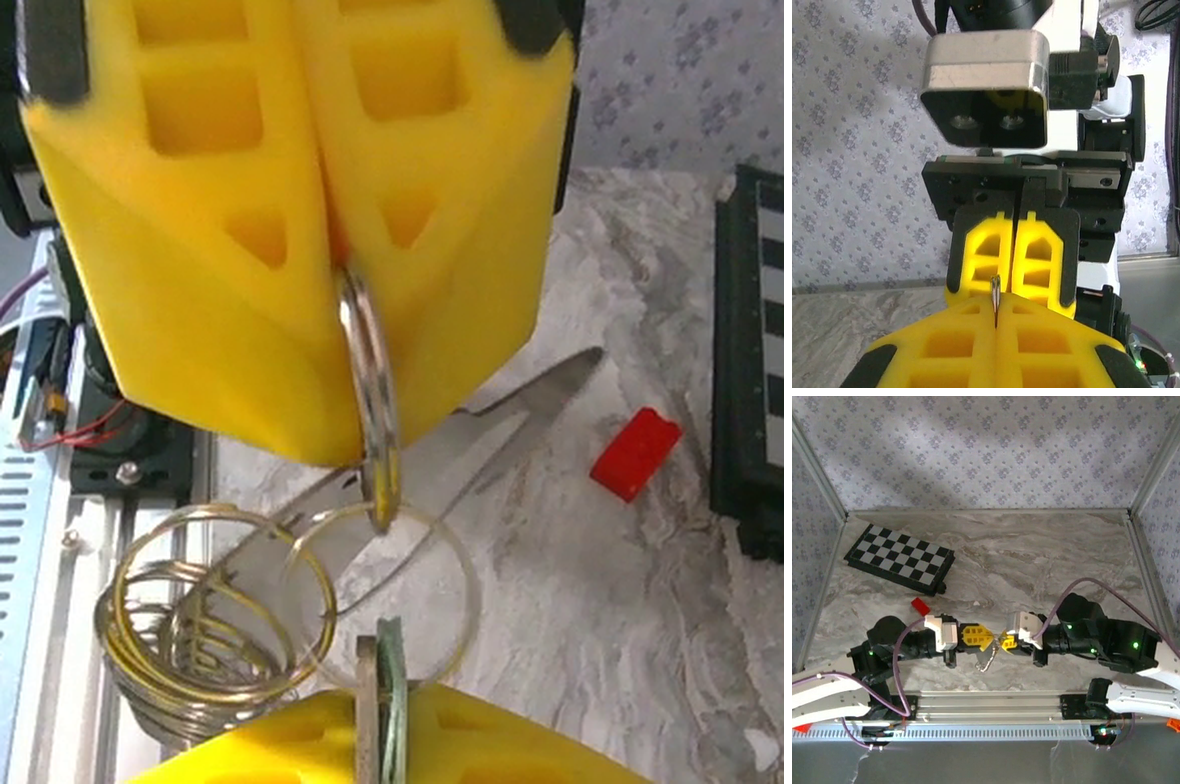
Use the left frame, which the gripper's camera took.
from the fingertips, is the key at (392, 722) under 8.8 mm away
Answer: No.
